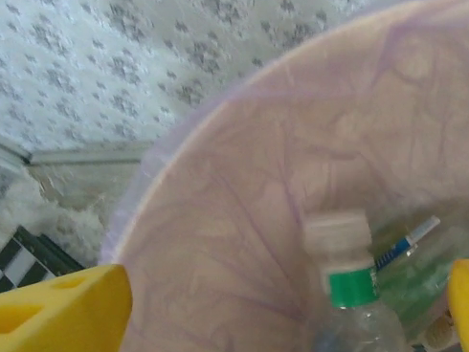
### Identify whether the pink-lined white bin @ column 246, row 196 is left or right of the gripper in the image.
For alignment with the pink-lined white bin @ column 246, row 196, the direction of travel is left.

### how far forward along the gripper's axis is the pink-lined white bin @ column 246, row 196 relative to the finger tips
Along the gripper's pointing direction, the pink-lined white bin @ column 246, row 196 lies ahead of the fingertips by 9.5cm.

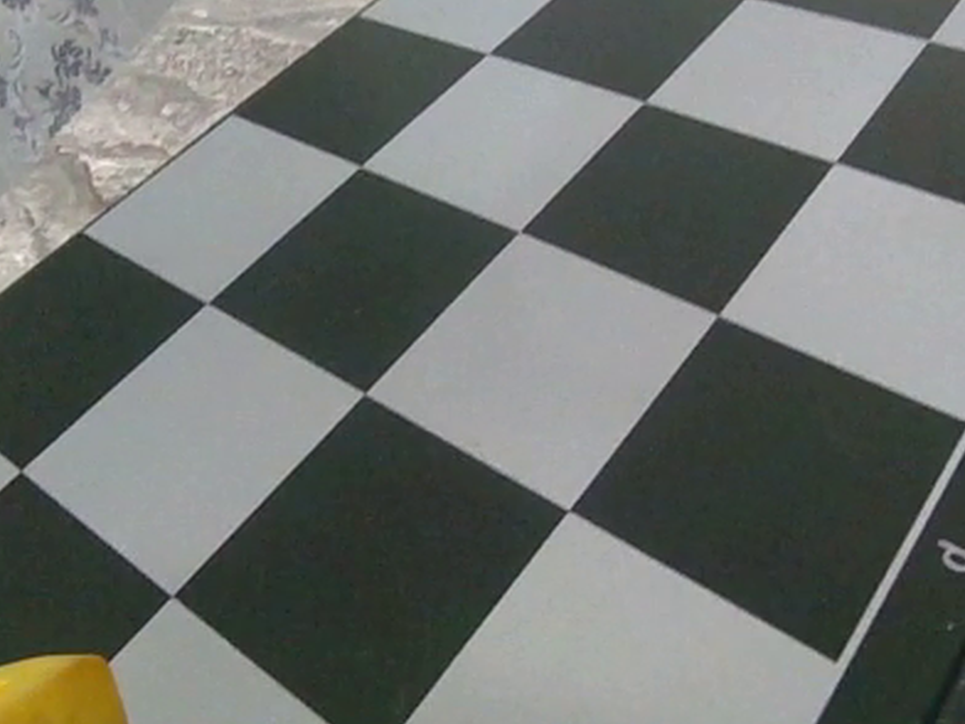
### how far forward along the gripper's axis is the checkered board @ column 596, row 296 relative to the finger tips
Along the gripper's pointing direction, the checkered board lies ahead of the fingertips by 7.5cm.

